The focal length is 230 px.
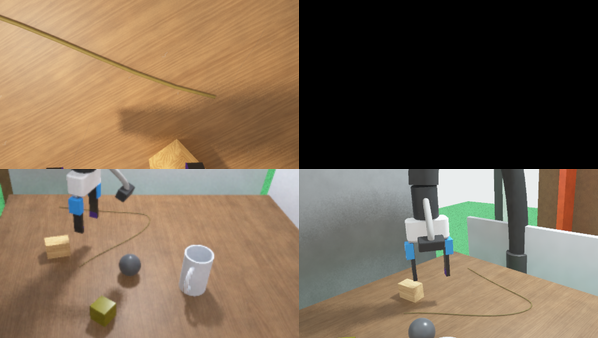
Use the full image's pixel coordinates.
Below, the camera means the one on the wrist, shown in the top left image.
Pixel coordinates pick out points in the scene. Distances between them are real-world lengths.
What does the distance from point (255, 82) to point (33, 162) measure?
0.743ft

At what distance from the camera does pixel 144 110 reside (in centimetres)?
21.1

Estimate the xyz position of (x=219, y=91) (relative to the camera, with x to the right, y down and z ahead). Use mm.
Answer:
(64, 7, 212)

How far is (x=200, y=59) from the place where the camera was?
200 millimetres

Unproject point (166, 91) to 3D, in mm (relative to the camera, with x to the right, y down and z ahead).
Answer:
(15, 7, 207)

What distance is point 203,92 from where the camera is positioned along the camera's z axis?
0.209m

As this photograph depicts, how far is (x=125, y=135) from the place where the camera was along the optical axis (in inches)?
8.60

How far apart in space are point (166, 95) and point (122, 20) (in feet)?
0.250

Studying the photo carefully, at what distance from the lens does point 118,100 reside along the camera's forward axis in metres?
0.205

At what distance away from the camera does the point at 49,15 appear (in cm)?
17.5

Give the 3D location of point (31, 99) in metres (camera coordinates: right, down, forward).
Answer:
(-0.106, 0.014, 0.197)

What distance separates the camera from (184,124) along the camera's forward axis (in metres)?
0.221

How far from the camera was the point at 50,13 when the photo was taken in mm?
175

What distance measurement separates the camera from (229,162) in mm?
241

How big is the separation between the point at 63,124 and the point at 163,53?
0.374ft
